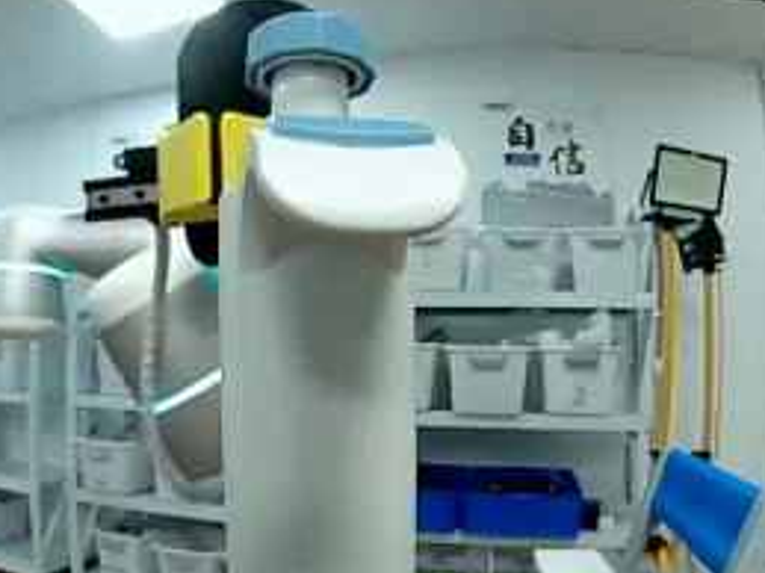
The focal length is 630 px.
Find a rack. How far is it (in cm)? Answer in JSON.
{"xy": [48, 491], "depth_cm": 289.5}
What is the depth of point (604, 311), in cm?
185.8
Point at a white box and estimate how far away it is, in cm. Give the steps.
Location: (485, 373)
Edge pixels: (450, 381), (524, 381)
Span in pixels = 524 - 450 = 74 px
True span: about 25.1 cm
Distance = focal length * true span / span in pixels = 630 * 25.1 / 74 = 213.7 cm
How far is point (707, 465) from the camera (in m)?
0.47
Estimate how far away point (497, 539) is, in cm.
203.3
